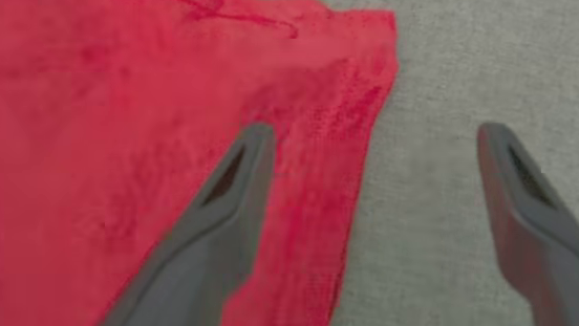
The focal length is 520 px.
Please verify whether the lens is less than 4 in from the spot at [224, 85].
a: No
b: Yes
a
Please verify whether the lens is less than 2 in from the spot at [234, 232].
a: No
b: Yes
a
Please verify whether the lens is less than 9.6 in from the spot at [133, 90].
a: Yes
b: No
a
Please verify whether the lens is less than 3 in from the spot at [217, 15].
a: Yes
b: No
b
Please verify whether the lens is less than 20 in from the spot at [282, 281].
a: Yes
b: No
a
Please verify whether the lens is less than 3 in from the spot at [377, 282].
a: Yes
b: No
b
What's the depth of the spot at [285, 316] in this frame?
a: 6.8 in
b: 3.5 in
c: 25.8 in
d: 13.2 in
a
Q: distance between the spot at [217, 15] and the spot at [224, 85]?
1.1 in.
